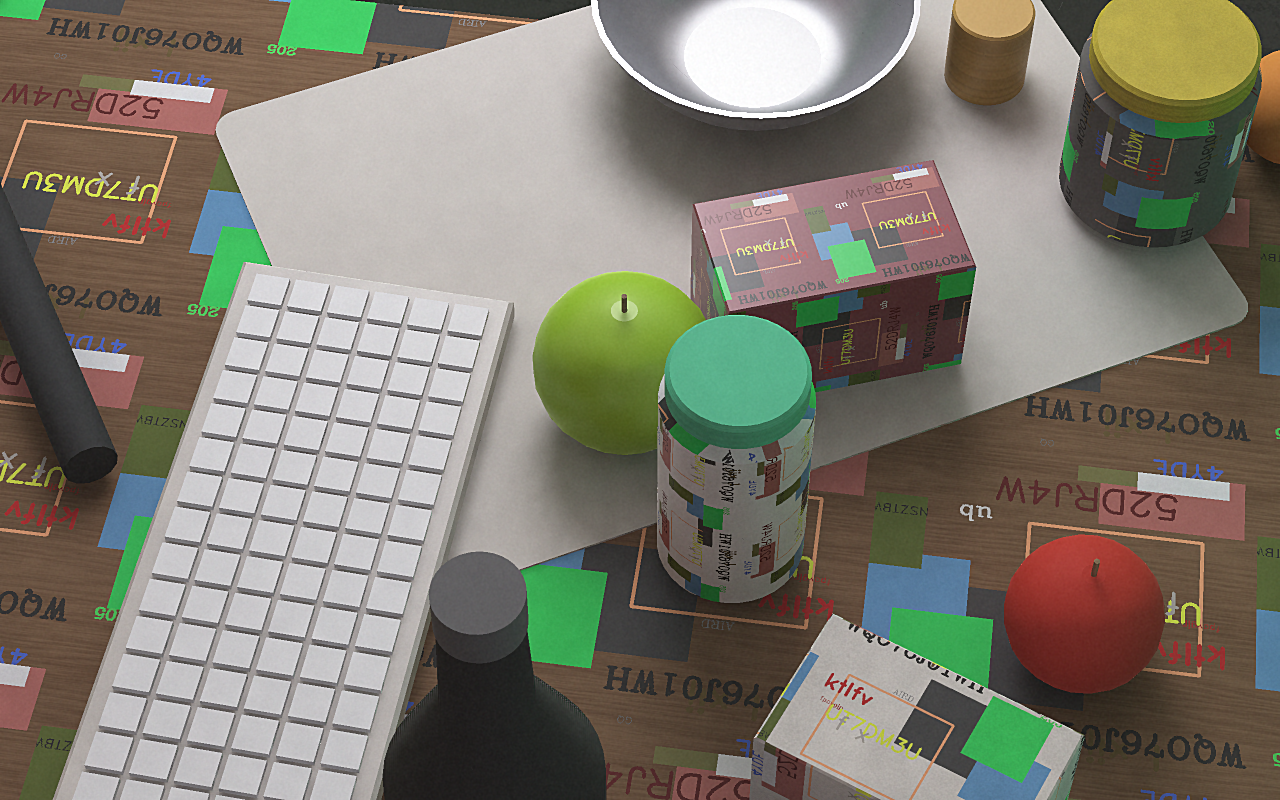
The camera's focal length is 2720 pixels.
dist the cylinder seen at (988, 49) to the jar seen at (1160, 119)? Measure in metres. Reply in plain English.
That's roughly 0.12 m.
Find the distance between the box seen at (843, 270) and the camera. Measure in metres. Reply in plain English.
Maybe 1.20 m.
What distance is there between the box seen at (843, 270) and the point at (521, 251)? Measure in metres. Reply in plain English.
0.18 m or so.
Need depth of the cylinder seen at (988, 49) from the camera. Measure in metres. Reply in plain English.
1.32 m, roughly.
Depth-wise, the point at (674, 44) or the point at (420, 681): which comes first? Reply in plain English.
That would be the point at (420, 681).
